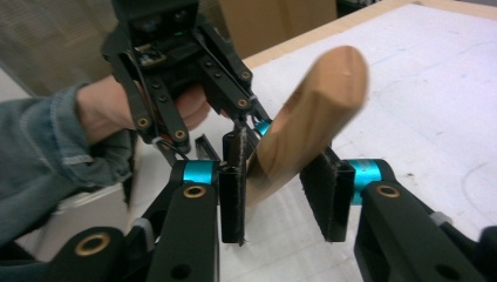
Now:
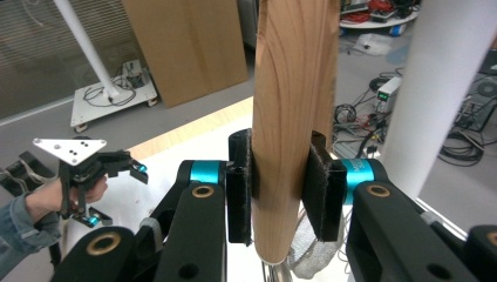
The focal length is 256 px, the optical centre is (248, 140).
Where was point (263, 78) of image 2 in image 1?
moved
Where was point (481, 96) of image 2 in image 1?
out of view
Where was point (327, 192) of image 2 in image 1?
on the gripper
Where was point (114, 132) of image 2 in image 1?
hidden
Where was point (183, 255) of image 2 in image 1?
on the gripper
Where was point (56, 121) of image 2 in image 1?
hidden
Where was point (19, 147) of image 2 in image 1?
hidden
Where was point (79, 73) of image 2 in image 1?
hidden
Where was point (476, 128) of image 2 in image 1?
out of view
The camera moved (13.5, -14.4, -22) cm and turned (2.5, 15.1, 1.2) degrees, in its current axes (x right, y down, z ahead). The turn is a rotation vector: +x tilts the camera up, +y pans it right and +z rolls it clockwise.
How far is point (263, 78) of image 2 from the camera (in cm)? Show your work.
In image 1: it moved, so can't triangulate
Depth ≈ 7.6 cm
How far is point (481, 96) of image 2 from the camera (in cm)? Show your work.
In image 1: out of view, so can't triangulate
Depth ≈ 127.9 cm
